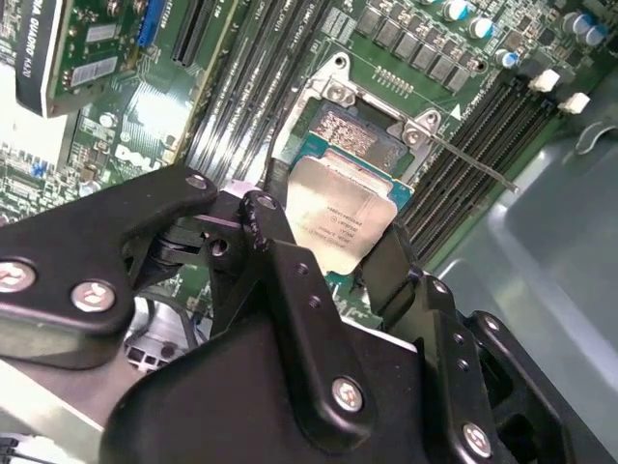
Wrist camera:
Straight-line distance, the spot at (575, 401) to the dark open socket at (362, 130): 149 mm.
The cpu at (343, 208) sits 145 mm from the camera.
The dark open socket at (362, 130) appears at a camera distance of 201 mm.
